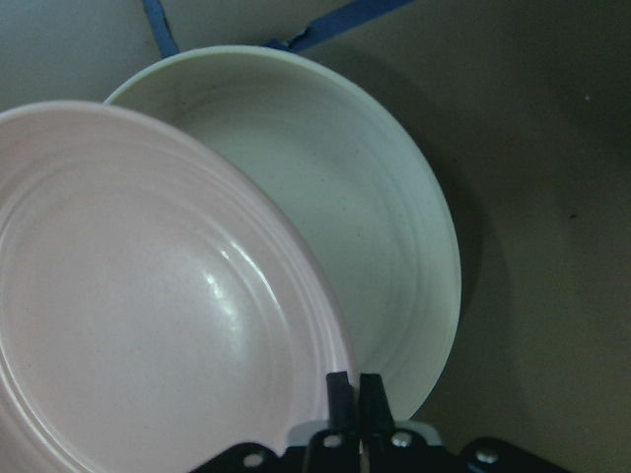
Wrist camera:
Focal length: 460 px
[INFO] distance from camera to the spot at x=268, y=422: 17 centimeters
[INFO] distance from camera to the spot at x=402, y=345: 21 centimeters
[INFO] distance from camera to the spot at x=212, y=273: 17 centimeters
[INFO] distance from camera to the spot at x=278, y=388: 17 centimeters
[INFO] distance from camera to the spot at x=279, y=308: 17 centimeters
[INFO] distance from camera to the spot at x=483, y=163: 19 centimeters
